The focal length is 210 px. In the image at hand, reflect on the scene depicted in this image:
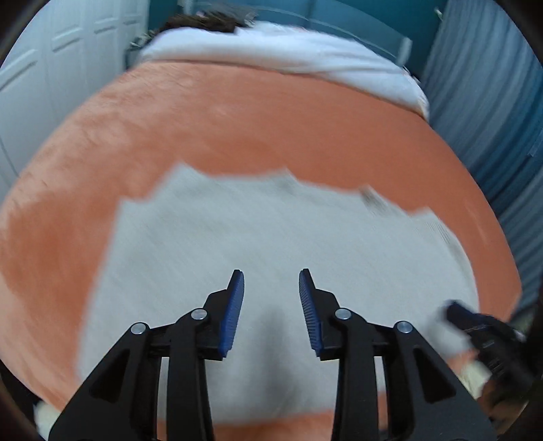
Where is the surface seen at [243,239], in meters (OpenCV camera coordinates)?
(-0.026, 0.015, 0.186)

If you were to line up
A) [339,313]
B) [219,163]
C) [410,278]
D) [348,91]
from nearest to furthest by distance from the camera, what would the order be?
[339,313] → [410,278] → [219,163] → [348,91]

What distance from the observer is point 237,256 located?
0.17 metres

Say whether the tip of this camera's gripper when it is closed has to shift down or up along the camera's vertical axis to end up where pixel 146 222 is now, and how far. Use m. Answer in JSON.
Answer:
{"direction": "up", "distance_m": 0.035}

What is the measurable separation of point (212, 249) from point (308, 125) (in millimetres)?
375

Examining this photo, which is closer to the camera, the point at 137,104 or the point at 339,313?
the point at 339,313

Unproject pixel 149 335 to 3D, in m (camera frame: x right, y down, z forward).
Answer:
(-0.048, 0.044, 0.062)

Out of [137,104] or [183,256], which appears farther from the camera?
[137,104]

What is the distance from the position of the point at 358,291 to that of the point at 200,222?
162mm

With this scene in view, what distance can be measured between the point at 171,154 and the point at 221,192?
5.68 inches

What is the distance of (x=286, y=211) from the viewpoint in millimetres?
217

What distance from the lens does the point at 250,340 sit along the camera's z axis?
135 millimetres

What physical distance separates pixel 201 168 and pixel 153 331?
254mm

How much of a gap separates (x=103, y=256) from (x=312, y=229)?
0.763 feet

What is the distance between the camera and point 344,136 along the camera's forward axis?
0.44 m

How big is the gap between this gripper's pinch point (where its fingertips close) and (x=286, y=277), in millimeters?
46

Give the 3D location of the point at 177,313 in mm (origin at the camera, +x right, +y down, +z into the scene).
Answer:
(-70, 68, 133)

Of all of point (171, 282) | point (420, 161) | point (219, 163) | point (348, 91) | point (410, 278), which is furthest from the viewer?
point (348, 91)

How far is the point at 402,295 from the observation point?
0.595 ft

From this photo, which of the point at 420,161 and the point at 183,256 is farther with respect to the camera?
the point at 420,161

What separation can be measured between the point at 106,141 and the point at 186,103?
19.9cm

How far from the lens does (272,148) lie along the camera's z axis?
0.35 meters

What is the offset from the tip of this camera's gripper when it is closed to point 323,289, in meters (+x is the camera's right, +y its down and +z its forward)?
(0.045, 0.024, 0.042)

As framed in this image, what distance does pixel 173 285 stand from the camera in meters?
0.14

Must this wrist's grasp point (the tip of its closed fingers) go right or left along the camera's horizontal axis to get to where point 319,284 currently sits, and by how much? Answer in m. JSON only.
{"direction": "right", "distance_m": 0.042}

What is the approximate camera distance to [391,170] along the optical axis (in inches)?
16.10

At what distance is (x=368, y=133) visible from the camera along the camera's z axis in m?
0.49
